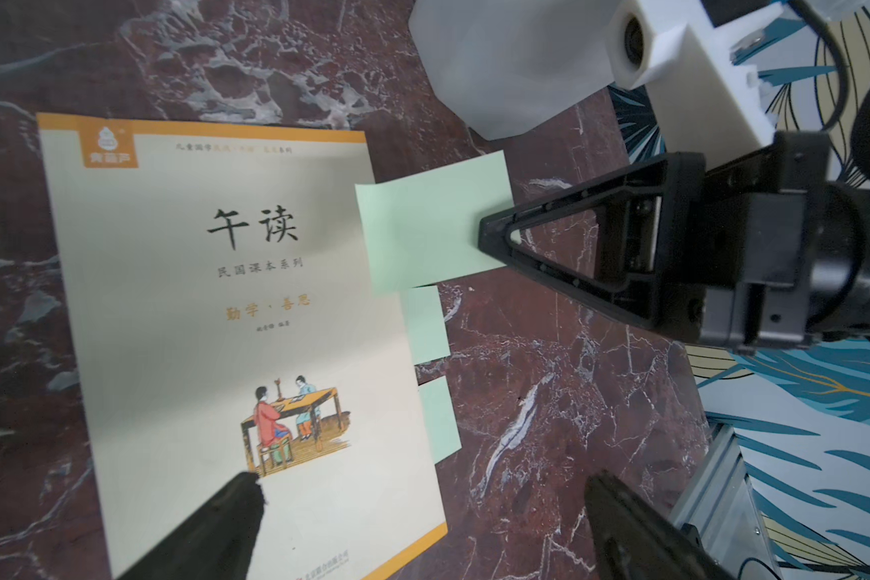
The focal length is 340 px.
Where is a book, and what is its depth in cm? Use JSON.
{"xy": [245, 351], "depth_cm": 18.6}
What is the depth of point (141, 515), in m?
0.151
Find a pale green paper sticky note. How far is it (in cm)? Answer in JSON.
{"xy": [422, 211], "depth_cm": 16.6}
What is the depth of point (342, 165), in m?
0.239
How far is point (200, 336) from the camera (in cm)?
17.6
